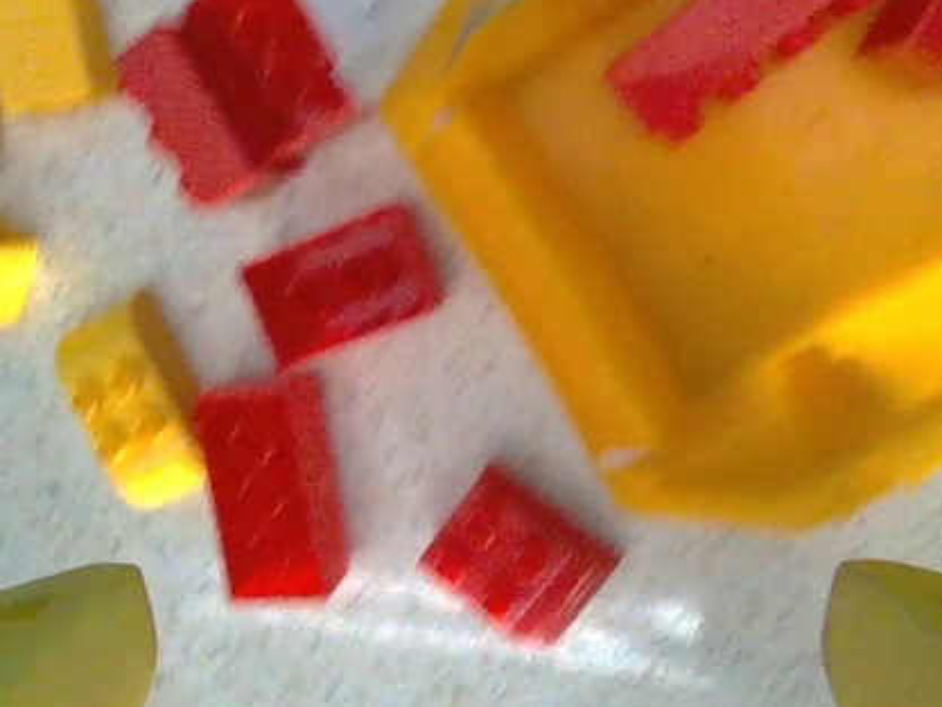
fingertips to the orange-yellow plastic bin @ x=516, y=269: 12 centimeters.
